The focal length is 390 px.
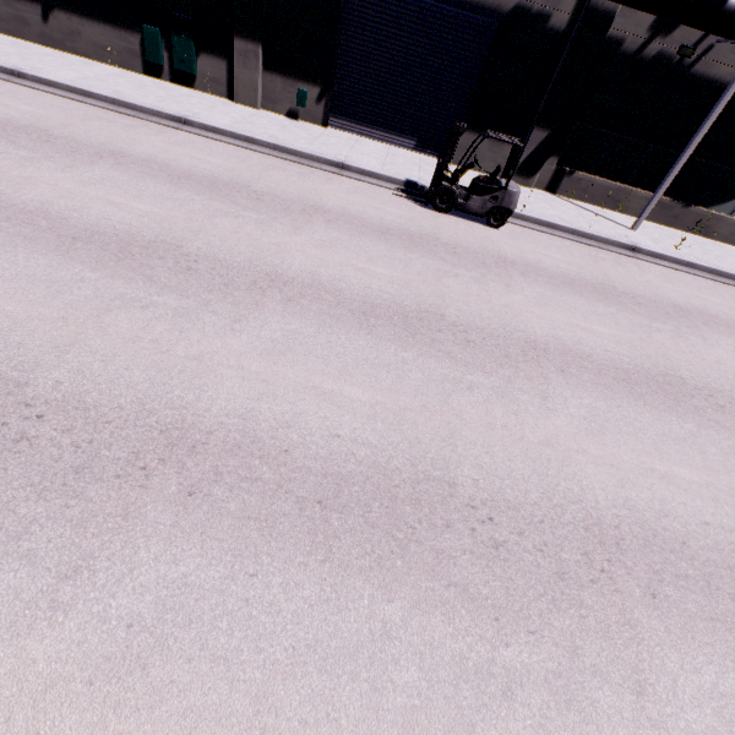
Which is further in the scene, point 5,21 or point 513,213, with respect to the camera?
point 5,21

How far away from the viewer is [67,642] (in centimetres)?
283

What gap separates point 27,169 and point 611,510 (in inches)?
472

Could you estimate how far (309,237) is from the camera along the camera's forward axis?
8706 millimetres

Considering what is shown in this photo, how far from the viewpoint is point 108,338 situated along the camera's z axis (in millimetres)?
5140

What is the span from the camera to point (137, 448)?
408cm

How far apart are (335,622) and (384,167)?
43.8 feet

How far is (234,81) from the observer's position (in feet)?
48.0

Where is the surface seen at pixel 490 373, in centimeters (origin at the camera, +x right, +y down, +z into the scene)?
(204, 10, 650)

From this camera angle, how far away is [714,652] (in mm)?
3871

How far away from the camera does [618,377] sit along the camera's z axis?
24.0 feet

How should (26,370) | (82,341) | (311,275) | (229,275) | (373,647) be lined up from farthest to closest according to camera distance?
1. (311,275)
2. (229,275)
3. (82,341)
4. (26,370)
5. (373,647)

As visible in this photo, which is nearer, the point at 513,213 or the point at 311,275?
the point at 311,275

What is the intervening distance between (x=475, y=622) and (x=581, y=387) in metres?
4.66

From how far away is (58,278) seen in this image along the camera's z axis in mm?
5790

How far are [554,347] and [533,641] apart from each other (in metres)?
5.39

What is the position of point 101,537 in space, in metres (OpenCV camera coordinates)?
(-2.34, 1.49, 3.39)

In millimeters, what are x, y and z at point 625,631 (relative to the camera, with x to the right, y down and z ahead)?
(2552, 2617, 3823)

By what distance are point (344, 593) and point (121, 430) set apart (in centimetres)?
289

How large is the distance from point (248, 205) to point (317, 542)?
8.04 m

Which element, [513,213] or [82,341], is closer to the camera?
[82,341]

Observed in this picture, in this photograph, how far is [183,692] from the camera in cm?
277

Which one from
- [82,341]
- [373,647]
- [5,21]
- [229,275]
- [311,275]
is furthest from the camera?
[5,21]
